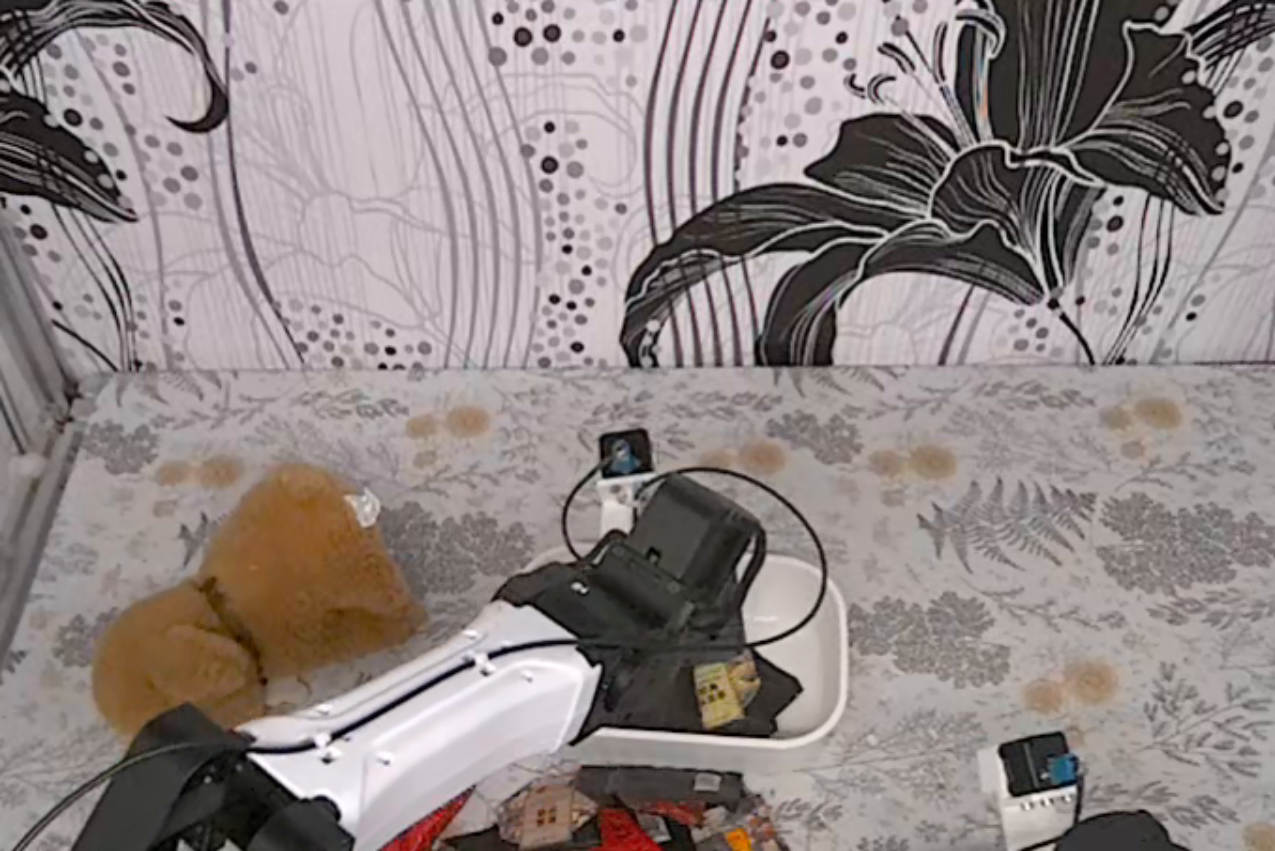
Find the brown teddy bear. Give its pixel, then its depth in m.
(301, 573), 0.969 m
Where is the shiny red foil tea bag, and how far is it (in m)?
(414, 844), 0.931 m
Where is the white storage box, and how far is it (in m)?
(795, 609), 1.077 m
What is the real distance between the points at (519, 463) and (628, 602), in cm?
48.3
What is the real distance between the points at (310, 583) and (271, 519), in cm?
5.3
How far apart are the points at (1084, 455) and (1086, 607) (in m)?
0.162
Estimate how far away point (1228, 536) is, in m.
1.128
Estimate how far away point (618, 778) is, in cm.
96.1
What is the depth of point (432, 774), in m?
0.573
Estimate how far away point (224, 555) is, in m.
0.982
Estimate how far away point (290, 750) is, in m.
0.524
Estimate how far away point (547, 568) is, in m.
0.691
